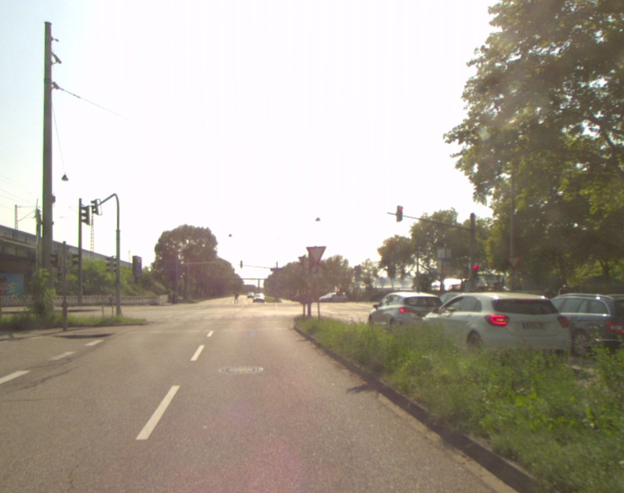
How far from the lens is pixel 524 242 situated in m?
51.6

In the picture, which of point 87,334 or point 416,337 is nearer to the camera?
point 416,337

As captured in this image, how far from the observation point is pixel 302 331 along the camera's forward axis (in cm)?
1703

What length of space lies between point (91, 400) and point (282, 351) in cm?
653

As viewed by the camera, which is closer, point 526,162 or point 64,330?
point 64,330

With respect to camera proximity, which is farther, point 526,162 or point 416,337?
point 526,162

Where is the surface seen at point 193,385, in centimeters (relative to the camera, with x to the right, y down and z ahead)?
(-214, 247, 847)

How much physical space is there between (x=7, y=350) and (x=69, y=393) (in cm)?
748

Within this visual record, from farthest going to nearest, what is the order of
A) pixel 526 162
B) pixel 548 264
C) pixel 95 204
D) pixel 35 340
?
pixel 548 264 → pixel 95 204 → pixel 526 162 → pixel 35 340

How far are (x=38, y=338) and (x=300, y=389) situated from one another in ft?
41.8

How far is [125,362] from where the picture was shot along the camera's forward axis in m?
11.1

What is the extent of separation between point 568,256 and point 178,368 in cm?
5571

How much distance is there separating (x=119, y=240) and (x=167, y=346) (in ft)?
34.2

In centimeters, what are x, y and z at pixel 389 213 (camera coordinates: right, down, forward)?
(381, -158, 2713)

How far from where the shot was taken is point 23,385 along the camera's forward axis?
8.49 metres

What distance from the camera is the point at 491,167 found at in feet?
76.3

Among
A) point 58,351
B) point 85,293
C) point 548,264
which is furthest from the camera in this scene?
point 85,293

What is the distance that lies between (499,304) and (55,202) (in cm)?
1847

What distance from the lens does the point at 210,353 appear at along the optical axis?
1255 cm

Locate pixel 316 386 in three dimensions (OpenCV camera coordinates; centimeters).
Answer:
(3, 243, 850)

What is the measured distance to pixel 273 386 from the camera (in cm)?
846

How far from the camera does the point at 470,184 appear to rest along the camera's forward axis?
2320cm

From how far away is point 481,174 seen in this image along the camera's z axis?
21.1 m
